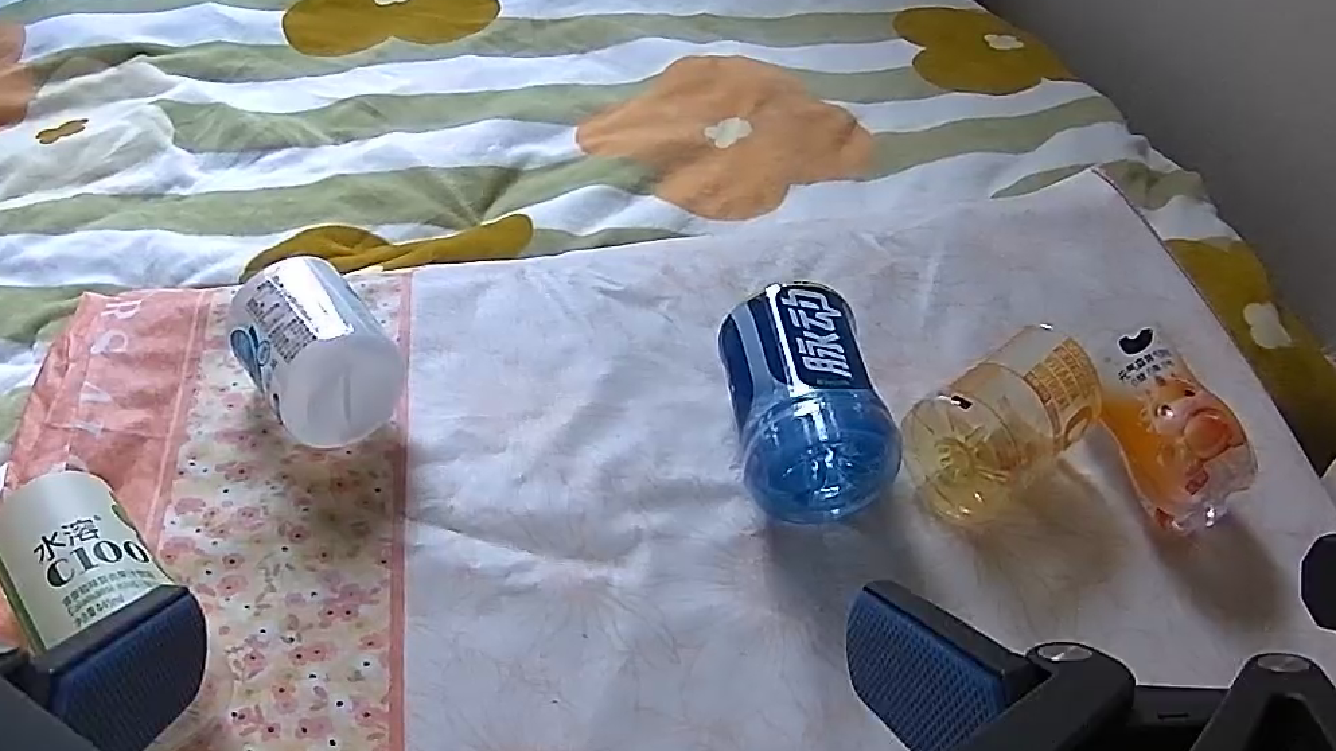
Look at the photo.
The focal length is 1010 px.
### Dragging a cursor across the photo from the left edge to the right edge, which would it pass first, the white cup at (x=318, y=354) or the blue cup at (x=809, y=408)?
the white cup

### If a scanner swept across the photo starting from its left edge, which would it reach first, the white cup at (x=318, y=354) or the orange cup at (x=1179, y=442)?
the white cup

